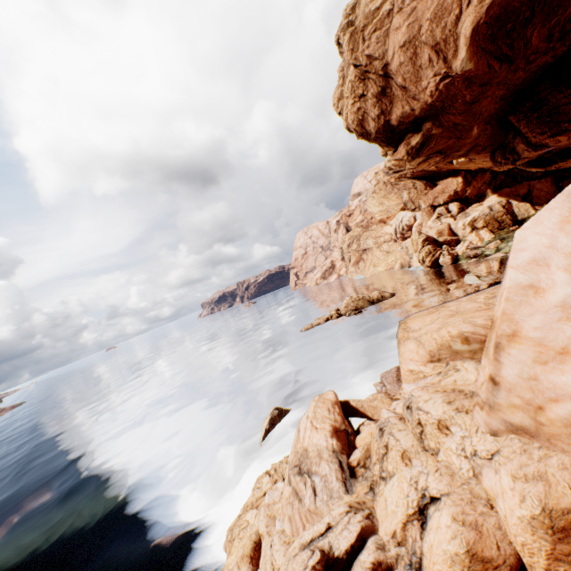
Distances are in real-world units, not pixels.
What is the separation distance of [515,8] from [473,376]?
29.4 m

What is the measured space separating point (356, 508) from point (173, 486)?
1805 centimetres

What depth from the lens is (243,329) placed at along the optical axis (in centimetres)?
7912

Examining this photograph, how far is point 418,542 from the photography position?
5.75m

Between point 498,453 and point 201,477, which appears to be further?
point 201,477

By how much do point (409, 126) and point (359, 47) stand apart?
9388mm

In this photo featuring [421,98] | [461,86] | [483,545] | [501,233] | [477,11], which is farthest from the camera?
[501,233]

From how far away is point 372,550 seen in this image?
6.07m

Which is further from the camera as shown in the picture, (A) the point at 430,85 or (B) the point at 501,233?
(B) the point at 501,233

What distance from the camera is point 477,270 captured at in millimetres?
43500

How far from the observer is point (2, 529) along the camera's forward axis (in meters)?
23.3

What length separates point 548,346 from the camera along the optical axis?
4.25m

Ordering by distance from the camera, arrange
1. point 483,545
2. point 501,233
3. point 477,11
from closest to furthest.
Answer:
point 483,545 → point 477,11 → point 501,233

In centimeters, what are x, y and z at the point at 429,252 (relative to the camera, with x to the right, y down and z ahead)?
(2842, -642, 5631)

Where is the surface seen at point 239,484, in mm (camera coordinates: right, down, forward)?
(-2789, 12103, 17328)

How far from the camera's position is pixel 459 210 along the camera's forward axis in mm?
61156

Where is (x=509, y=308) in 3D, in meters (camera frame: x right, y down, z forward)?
(3.60, 0.36, 4.57)

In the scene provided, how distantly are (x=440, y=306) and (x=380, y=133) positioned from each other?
3041 centimetres

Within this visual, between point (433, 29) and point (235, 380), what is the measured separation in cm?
4099

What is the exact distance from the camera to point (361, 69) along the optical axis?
1204 inches

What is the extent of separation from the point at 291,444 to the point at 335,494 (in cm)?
1214

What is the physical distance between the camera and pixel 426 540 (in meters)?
5.46
